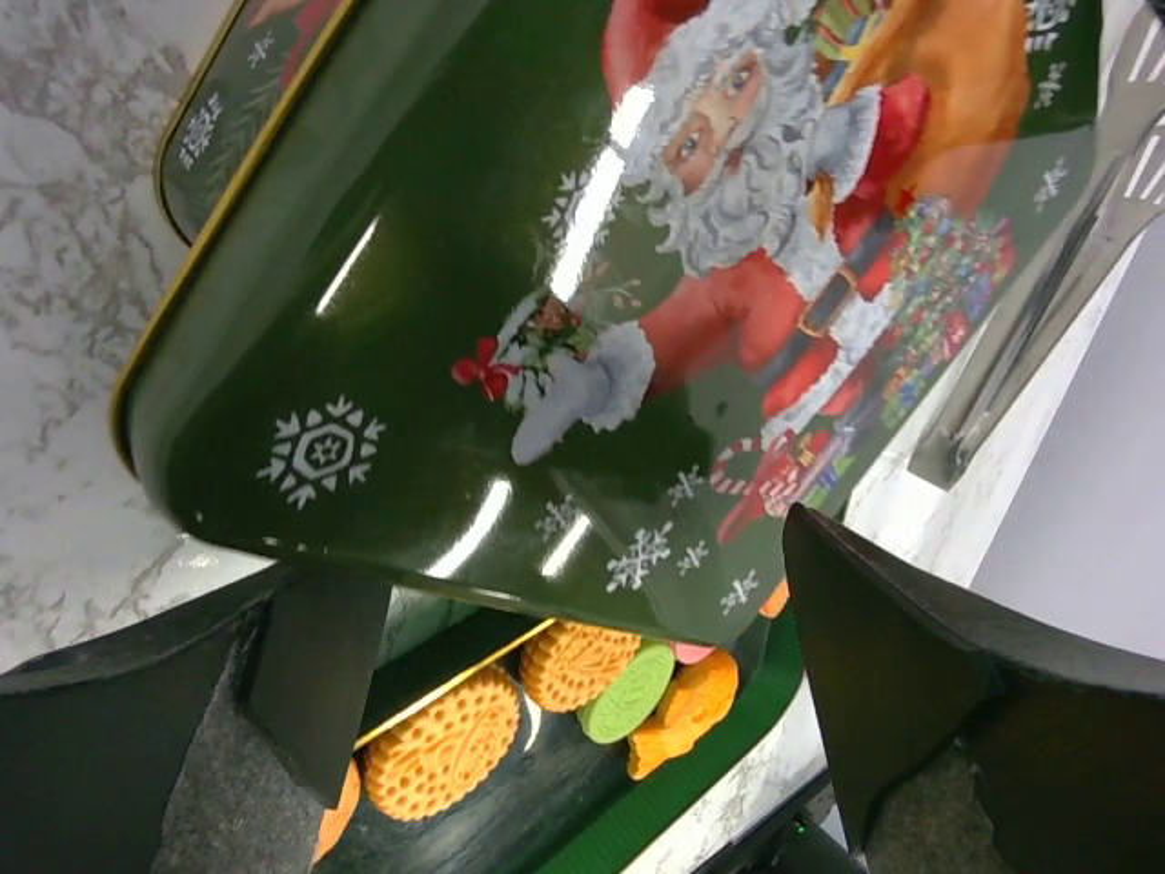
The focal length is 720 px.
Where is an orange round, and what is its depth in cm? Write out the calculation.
Pixel: (430, 760)
Edge pixels: (370, 800), (518, 704)
Size in the image = sqrt((518 - 370)^2 + (800 - 704)^2) = 176 px
Physical size: about 4.6 cm
Depth = focal length * physical size / size in the image = 720 * 4.6 / 176 = 18.8 cm
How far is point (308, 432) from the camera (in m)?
0.09
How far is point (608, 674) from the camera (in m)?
0.24
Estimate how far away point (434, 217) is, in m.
0.08
